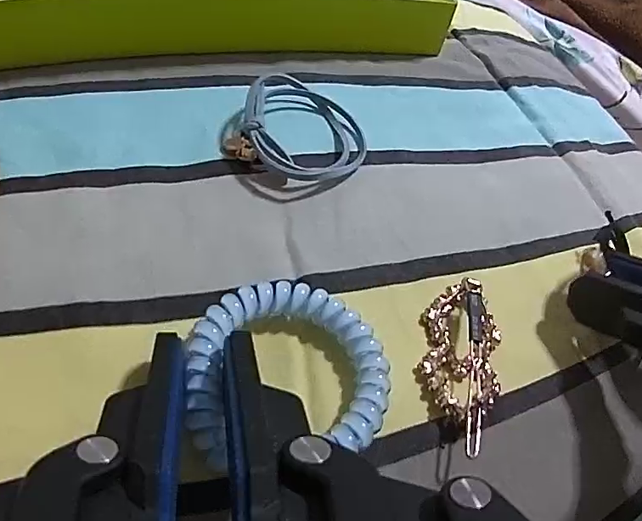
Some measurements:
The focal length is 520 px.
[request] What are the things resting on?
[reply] They are resting on a striped cloth in grey, blue, yellow and black.
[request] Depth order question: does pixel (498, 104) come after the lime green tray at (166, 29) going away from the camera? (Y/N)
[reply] Y
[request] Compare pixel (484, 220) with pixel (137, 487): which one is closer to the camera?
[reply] Pixel (137, 487) is the nearer one.
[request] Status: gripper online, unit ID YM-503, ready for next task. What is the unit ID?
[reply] YM-503
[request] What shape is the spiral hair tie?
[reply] Round
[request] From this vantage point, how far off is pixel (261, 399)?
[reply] 9.2 cm, roughly.
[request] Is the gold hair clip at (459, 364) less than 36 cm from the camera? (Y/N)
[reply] Y
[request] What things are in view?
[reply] Coiled hair tie, blue cord loop, rose-gold clip, green box, black gripper
